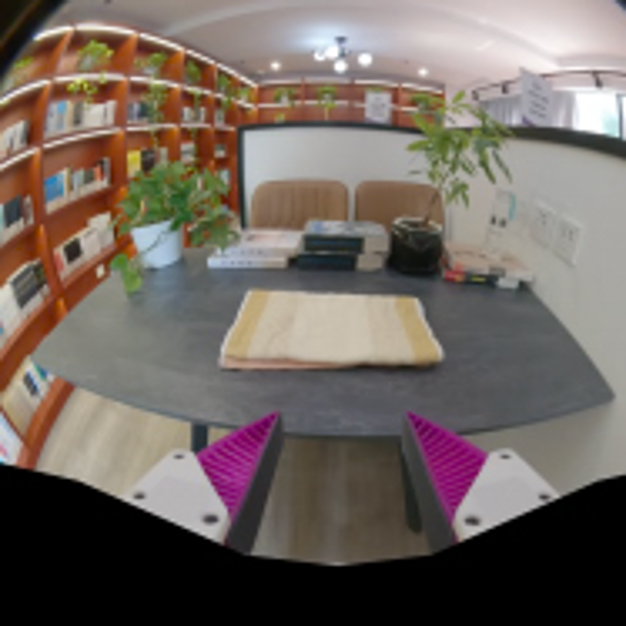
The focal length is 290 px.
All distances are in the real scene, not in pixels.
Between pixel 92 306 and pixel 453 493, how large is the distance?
788 millimetres

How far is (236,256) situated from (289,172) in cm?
112.4

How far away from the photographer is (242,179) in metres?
1.641

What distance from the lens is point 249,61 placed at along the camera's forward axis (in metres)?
2.744

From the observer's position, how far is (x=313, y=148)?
1.520 metres

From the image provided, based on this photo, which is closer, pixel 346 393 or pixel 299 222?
pixel 346 393

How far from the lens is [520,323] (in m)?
0.492

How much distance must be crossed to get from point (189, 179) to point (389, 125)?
1288 millimetres

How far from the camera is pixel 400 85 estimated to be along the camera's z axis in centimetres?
353.1

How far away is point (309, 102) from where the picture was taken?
3.931m

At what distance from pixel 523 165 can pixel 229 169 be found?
4.065 m

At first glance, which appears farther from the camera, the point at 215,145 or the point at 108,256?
the point at 215,145

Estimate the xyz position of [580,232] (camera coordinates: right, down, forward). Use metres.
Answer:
(0.558, -0.164, 0.397)

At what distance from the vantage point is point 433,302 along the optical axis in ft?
1.858

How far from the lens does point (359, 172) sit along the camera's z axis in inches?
61.50

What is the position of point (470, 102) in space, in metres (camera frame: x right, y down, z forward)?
(2.555, -3.536, 3.387)

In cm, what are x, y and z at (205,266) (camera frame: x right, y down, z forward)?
(-28.7, -12.1, 73.8)

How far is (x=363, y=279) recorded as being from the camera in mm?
657

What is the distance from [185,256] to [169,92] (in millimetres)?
2354

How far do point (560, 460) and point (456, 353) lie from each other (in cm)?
36.9

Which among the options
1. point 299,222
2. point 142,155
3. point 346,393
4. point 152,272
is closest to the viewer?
point 346,393

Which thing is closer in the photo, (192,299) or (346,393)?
(346,393)

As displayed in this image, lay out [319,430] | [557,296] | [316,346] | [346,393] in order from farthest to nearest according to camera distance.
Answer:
[557,296] → [316,346] → [346,393] → [319,430]
